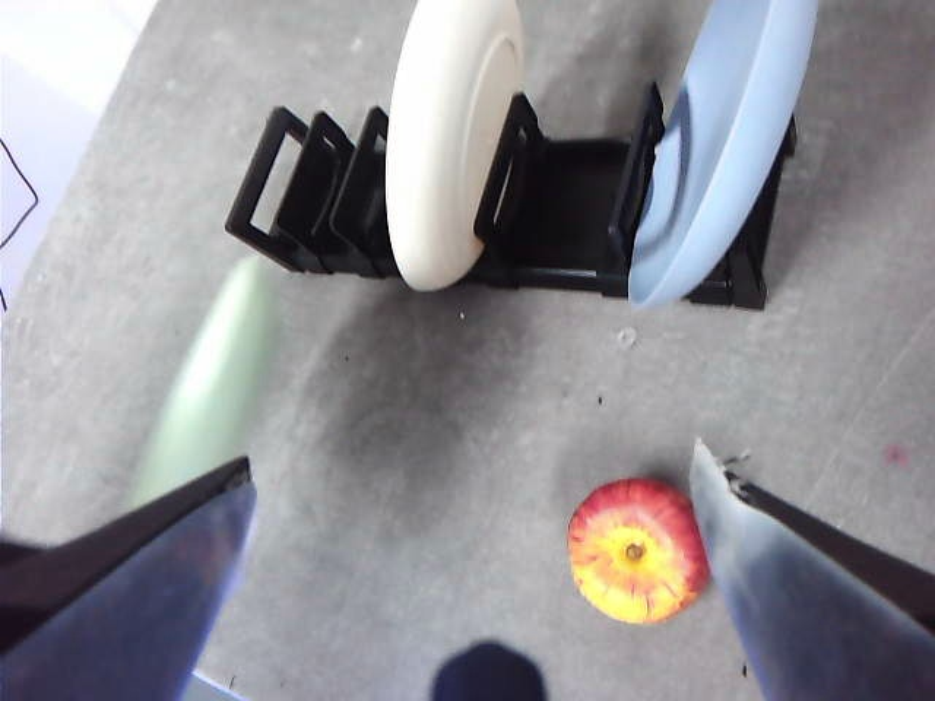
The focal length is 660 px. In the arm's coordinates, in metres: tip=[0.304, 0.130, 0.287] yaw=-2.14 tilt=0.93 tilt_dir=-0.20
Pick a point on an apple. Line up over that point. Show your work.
Apple: pixel (631, 549)
Where the gripper would land: (678, 598)
Error right in the picture ≈ -0.018 m
Error up in the picture ≈ 0.021 m
Picture right, in the arm's axes = (cos(yaw), sin(yaw)) = (cos(-2.14), sin(-2.14)) = (-0.539, -0.842)
Picture up, in the arm's axes = (-sin(yaw), cos(yaw)) = (0.842, -0.539)
Move = error right * picture right + error up * picture up = -0.018 * (-0.539, -0.842) + 0.021 * (0.842, -0.539) = (0.027, 0.004) m
Goal = tip + move = (0.304, 0.130) + (0.027, 0.004) = (0.331, 0.134) m
Distance to move = sqrt(0.027^2 + 0.004^2) = 0.027 m
Lined up to begin with (within 0.02 m)? 0.027 >= 0.02, so no
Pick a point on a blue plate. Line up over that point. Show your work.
Blue plate: pixel (723, 146)
Where the gripper would land: (678, 598)
Error right in the picture ≈ 0.059 m
Error up in the picture ≈ 0.148 m
Picture right, in the arm's axes = (cos(yaw), sin(yaw)) = (cos(-2.14), sin(-2.14)) = (-0.539, -0.842)
Picture up, in the arm's axes = (-sin(yaw), cos(yaw)) = (0.842, -0.539)
Move = error right * picture right + error up * picture up = 0.059 * (-0.539, -0.842) + 0.148 * (0.842, -0.539) = (0.093, -0.129) m
Goal = tip + move = (0.304, 0.130) + (0.093, -0.129) = (0.397, 0.001) m
Distance to move = sqrt(0.093^2 + (-0.129)^2) = 0.159 m
Lined up to begin with (within 0.02 m)? 0.159 >= 0.02, so no
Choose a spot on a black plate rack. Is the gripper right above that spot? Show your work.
Black plate rack: pixel (570, 219)
Where the gripper would land: (678, 598)
Error right in the picture ≈ -0.045 m
Error up in the picture ≈ 0.250 m
Picture right, in the arm's axes = (cos(yaw), sin(yaw)) = (cos(-2.14), sin(-2.14)) = (-0.539, -0.842)
Picture up, in the arm's axes = (-sin(yaw), cos(yaw)) = (0.842, -0.539)
Move = error right * picture right + error up * picture up = -0.045 * (-0.539, -0.842) + 0.250 * (0.842, -0.539) = (0.235, -0.097) m
Goal = tip + move = (0.304, 0.130) + (0.235, -0.097) = (0.539, 0.033) m
Distance to move = sqrt(0.235^2 + (-0.097)^2) = 0.254 m
Lined up (within 0.02 m)? 0.254 >= 0.02, so no
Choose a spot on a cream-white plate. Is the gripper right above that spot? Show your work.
Cream-white plate: pixel (450, 132)
Where the gripper would land: (678, 598)
Error right in the picture ≈ -0.068 m
Error up in the picture ≈ 0.219 m
Picture right, in the arm's axes = (cos(yaw), sin(yaw)) = (cos(-2.14), sin(-2.14)) = (-0.539, -0.842)
Picture up, in the arm's axes = (-sin(yaw), cos(yaw)) = (0.842, -0.539)
Move = error right * picture right + error up * picture up = -0.068 * (-0.539, -0.842) + 0.219 * (0.842, -0.539) = (0.221, -0.061) m
Goal = tip + move = (0.304, 0.130) + (0.221, -0.061) = (0.525, 0.069) m
Distance to move = sqrt(0.221^2 + (-0.061)^2) = 0.229 m
Lined up (within 0.02 m)? 0.229 >= 0.02, so no
